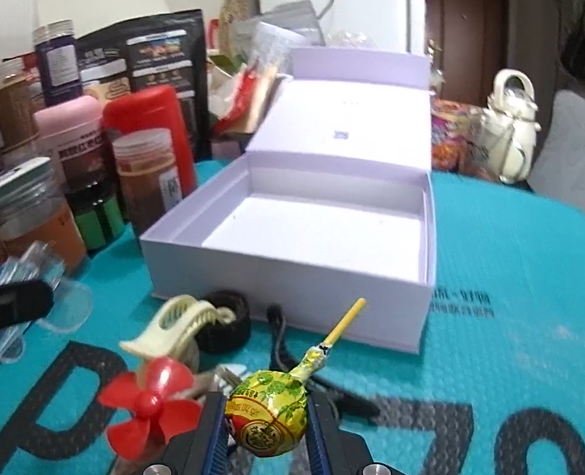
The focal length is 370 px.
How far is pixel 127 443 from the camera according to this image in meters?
0.127

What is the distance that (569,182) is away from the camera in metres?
0.692

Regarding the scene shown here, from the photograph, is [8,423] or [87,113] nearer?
[8,423]

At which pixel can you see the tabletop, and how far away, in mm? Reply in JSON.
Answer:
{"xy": [543, 281], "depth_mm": 310}

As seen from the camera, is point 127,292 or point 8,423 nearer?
point 8,423

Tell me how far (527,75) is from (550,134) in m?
2.755

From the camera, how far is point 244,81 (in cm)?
56.3

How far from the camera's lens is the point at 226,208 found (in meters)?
0.414

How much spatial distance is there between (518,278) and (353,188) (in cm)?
21.3

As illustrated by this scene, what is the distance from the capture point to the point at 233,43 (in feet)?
2.403

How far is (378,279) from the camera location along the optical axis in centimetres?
22.5

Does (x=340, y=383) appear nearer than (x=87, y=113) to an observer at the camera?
Yes

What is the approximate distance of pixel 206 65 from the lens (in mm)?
511

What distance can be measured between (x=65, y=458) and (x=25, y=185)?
0.235 m

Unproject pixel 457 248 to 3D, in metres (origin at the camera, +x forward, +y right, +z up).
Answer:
(0.360, 0.174, -0.006)

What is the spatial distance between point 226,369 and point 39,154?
340 mm

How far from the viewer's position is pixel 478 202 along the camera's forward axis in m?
0.443

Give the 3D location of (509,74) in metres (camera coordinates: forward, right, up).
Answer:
(0.513, 0.373, 0.300)
